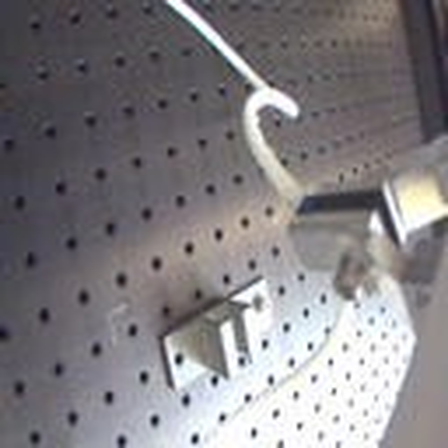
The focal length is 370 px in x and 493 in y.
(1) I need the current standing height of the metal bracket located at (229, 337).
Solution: about 2.9 centimetres
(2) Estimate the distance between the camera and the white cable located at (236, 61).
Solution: about 25.7 centimetres
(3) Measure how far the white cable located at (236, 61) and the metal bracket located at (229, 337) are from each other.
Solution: about 14.6 centimetres
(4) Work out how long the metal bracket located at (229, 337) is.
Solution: about 8.4 centimetres
